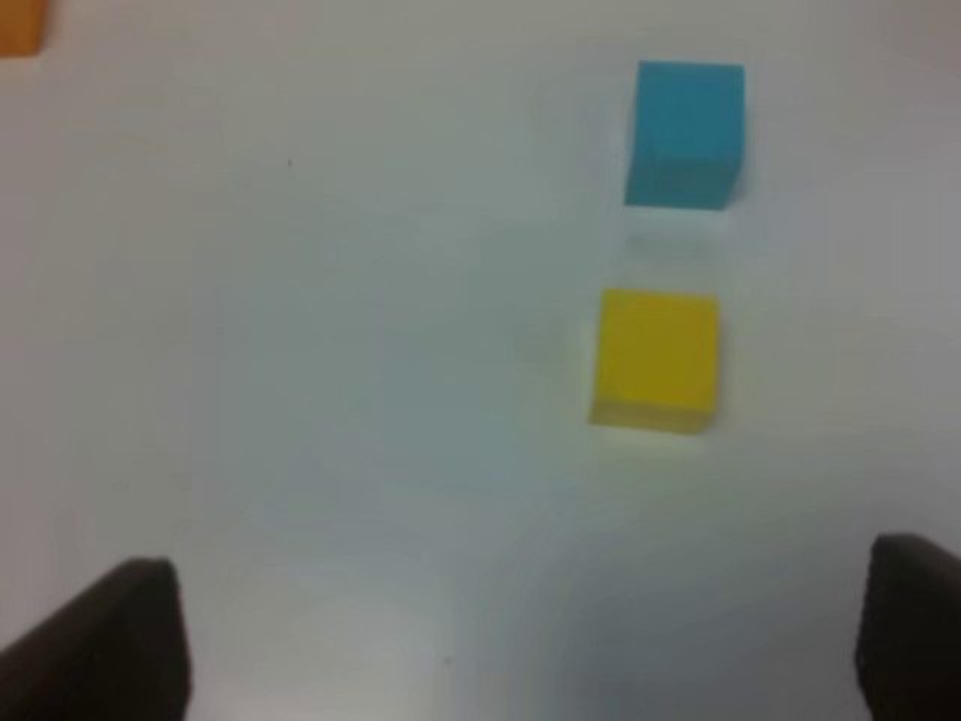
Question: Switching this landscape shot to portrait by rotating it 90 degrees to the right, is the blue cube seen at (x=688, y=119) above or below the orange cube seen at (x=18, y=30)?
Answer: below

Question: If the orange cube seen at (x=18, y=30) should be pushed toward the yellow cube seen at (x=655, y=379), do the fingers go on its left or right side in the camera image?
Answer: left

